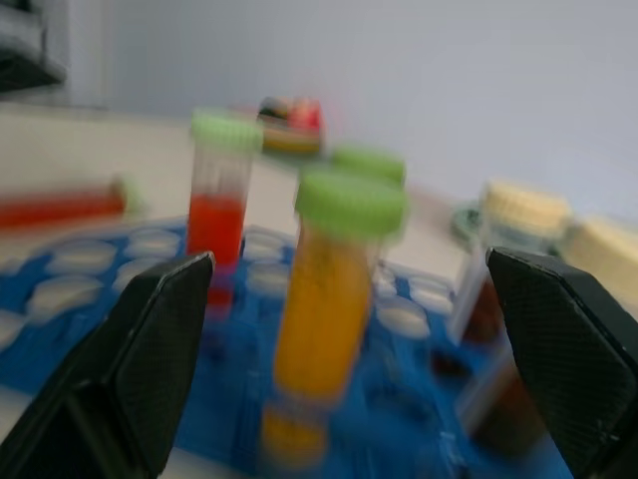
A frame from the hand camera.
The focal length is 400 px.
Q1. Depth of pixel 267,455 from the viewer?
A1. 5.6 inches

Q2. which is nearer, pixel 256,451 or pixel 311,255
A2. Pixel 311,255

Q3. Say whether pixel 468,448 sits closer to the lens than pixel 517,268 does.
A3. No

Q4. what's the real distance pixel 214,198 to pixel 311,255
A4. 3.4 inches

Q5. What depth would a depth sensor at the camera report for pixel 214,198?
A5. 7.3 inches

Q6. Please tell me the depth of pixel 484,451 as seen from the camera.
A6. 5.3 inches

